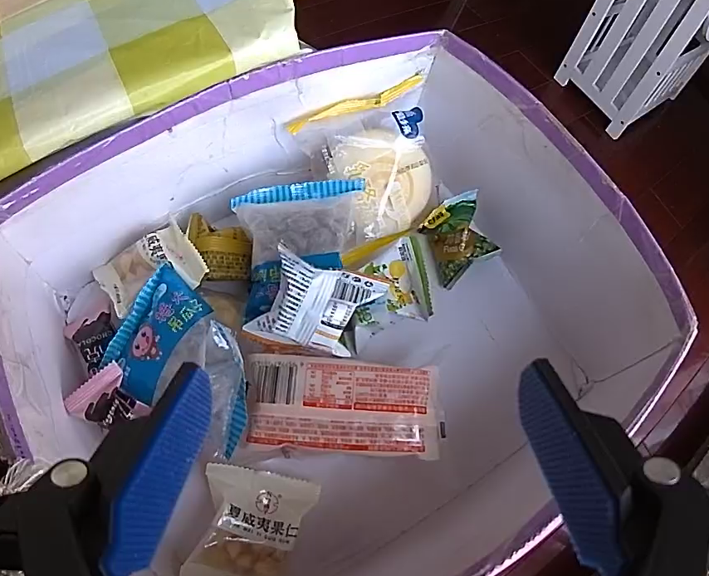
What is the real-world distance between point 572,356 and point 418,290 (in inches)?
4.96

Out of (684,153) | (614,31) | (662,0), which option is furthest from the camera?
(684,153)

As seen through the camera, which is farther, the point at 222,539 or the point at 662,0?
the point at 662,0

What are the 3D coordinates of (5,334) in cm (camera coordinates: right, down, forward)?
(-16.4, 2.5, 20.0)

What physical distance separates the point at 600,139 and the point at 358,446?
43.06 inches

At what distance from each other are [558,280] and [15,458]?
32.5 centimetres

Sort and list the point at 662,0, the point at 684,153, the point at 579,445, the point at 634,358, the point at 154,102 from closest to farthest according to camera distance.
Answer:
the point at 579,445
the point at 154,102
the point at 634,358
the point at 662,0
the point at 684,153

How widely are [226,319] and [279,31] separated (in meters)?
0.165

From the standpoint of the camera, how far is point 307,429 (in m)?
0.259

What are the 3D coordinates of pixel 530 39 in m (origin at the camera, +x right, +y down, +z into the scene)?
(0.472, -0.655, 1.191)

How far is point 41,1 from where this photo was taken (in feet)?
0.759

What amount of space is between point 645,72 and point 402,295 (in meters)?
0.967

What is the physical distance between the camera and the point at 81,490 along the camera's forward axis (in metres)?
0.069

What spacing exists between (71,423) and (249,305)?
0.122m

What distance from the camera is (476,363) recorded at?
1.080 feet

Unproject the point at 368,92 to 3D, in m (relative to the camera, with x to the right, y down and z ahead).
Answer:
(0.008, -0.124, 0.308)

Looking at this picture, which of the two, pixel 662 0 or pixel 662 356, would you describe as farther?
pixel 662 0

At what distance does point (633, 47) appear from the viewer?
88.7 cm

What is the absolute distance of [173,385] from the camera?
4.11 inches

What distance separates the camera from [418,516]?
28.7 cm

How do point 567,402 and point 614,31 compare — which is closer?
point 567,402

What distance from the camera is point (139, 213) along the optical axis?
0.956 ft

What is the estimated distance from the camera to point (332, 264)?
27.8cm
